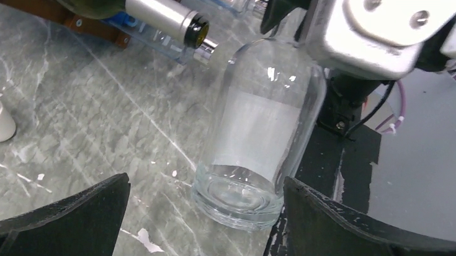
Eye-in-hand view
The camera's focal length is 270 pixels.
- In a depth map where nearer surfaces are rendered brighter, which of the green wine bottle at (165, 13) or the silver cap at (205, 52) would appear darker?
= the silver cap
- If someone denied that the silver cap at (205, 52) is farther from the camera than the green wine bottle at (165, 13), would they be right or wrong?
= wrong
